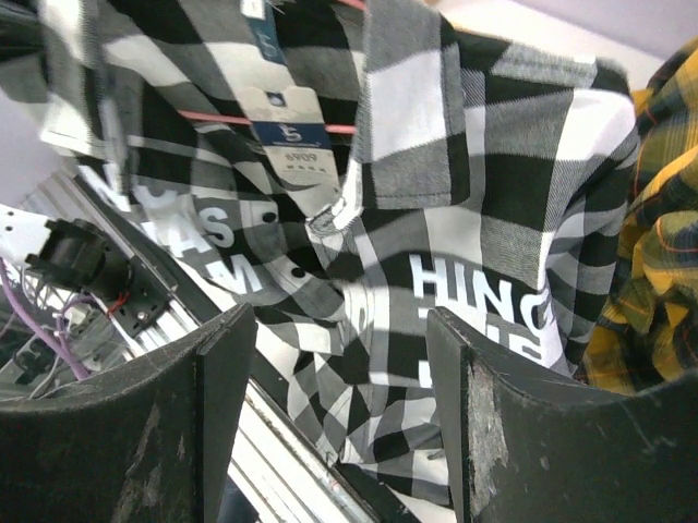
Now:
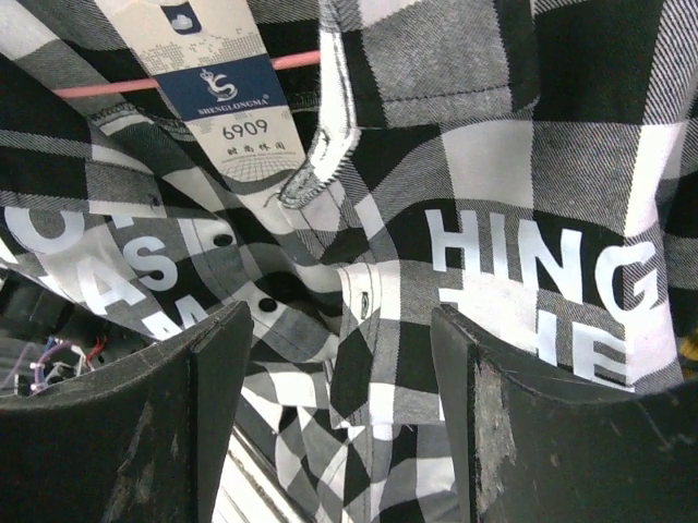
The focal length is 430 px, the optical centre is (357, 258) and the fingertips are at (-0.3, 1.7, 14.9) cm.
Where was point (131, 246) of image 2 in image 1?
[204, 213]
